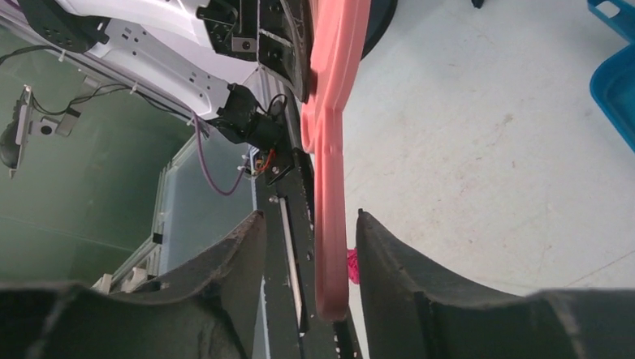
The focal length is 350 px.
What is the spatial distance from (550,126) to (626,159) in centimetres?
7.0

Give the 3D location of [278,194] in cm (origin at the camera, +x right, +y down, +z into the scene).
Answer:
(-6.8, 2.7, 62.1)

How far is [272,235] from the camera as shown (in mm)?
587

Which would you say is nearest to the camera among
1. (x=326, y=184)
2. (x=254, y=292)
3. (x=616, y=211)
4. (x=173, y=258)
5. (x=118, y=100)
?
(x=254, y=292)

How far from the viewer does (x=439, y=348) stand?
55 mm

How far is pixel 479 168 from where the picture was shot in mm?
381

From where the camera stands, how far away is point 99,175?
1653 mm

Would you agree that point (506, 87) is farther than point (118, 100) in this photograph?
No

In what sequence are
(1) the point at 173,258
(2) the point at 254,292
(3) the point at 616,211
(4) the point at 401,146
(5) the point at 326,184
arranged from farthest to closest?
(1) the point at 173,258
(4) the point at 401,146
(3) the point at 616,211
(5) the point at 326,184
(2) the point at 254,292

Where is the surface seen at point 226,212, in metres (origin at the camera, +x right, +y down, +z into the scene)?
(-0.192, 0.070, 0.734)

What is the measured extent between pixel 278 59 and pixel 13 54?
907mm

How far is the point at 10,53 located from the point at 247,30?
88.2 cm

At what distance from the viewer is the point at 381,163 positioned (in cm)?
48.5

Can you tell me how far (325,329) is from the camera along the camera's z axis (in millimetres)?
441

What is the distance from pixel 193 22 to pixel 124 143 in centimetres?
161.4

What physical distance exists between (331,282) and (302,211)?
0.442m

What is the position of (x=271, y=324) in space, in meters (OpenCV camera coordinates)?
(-0.067, 0.210, 0.507)

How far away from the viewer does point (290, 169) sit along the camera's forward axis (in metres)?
0.625

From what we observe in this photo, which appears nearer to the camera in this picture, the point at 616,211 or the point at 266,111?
the point at 616,211

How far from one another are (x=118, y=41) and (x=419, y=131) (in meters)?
0.415

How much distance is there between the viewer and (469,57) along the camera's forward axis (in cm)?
44.6

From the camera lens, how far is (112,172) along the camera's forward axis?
1.690 meters

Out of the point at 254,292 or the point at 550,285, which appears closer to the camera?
the point at 254,292
